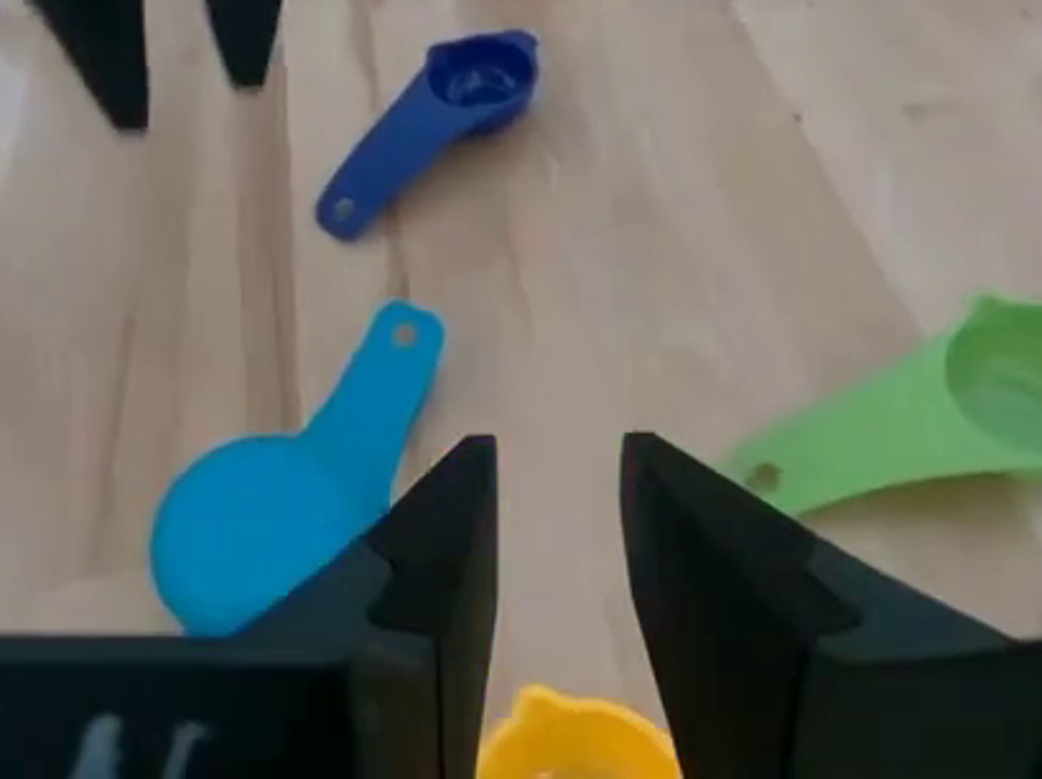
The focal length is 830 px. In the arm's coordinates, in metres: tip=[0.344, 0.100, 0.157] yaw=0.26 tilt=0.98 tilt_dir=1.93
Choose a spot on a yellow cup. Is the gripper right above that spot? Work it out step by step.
Yellow cup: pixel (564, 739)
Spot straight below the gripper: (585, 685)
Error right in the image ≈ -0.007 m
Error up in the image ≈ -0.012 m
Image right, in the arm's axes = (cos(yaw), sin(yaw)) = (cos(0.26), sin(0.26)) = (0.966, 0.257)
Image up, in the arm's axes = (-sin(yaw), cos(yaw)) = (-0.257, 0.966)
Move = error right × image right + error up × image up = -0.007 × (0.966, 0.257) + (-0.012) × (-0.257, 0.966) = (-0.004, -0.013) m
Target = tip + move = (0.344, 0.100) + (-0.004, -0.013) = (0.340, 0.087) m
Distance to move = √((-0.004)² + (-0.013)²) = 0.014 m
Lined up (within 0.02 m)? 0.014 < 0.02, so yes
